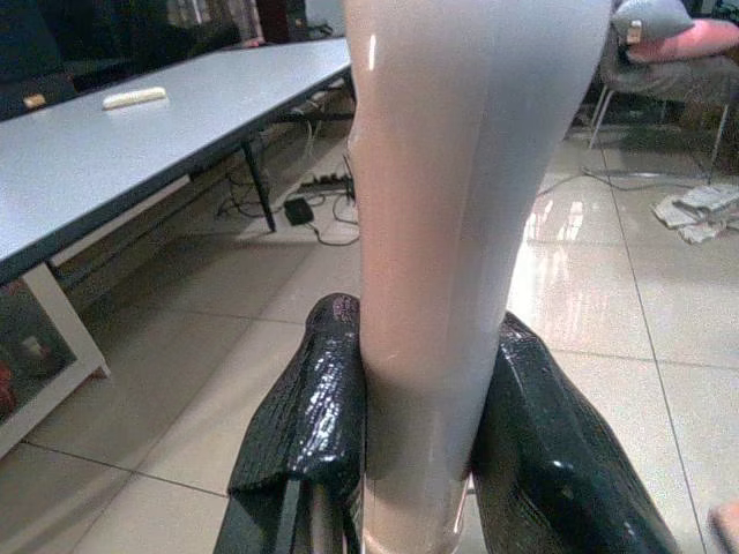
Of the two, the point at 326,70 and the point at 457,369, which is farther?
the point at 326,70

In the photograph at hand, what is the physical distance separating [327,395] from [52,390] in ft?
4.206

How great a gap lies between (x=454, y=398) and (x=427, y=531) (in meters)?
0.039

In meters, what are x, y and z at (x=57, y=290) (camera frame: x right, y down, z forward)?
(-0.719, 0.026, 1.075)

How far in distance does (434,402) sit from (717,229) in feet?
5.277

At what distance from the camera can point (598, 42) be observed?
2.60 inches

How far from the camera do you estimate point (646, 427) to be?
87.5 centimetres

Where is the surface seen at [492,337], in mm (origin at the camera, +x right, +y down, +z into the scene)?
(17, 8, 66)

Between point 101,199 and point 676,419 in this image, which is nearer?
point 101,199

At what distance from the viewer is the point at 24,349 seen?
103.9 centimetres

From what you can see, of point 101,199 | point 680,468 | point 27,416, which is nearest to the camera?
point 101,199

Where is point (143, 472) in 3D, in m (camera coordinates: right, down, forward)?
(-0.454, 0.387, 0.938)

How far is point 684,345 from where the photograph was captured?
101.2 cm

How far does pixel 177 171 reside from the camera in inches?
21.13

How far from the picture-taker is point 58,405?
1.140 m

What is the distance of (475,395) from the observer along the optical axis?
0.070m

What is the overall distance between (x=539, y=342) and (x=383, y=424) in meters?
0.030

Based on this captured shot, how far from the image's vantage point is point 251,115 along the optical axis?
672mm

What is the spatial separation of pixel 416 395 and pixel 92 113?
1.017 metres

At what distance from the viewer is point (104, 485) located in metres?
0.928

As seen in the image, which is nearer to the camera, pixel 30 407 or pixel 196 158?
pixel 196 158

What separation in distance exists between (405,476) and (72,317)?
4.164 feet

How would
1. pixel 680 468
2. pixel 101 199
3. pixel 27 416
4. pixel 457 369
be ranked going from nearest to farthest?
pixel 457 369 < pixel 101 199 < pixel 680 468 < pixel 27 416
